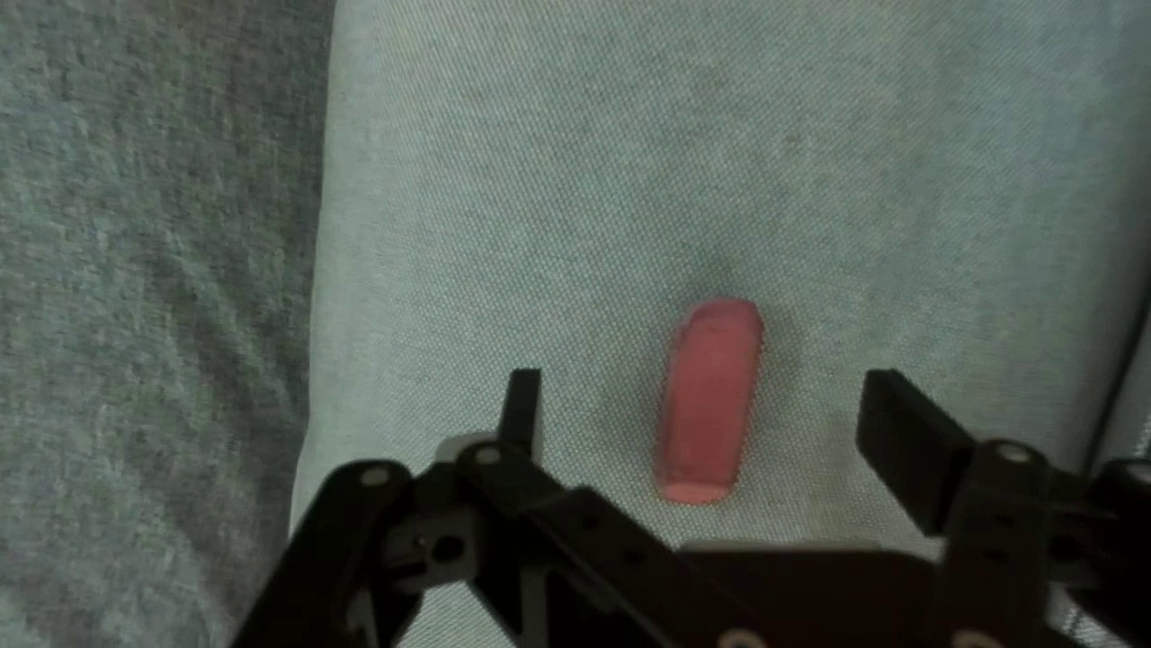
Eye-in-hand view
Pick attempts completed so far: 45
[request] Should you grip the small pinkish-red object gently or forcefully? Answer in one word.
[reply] Gently
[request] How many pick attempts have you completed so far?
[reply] I have completed 45 pick attempts so far.
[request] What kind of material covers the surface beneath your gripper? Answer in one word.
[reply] Fabric
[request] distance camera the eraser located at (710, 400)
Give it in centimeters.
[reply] 17.6cm
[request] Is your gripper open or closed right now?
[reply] My gripper is open.
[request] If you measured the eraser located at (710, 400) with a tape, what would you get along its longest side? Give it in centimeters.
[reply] 5.9cm
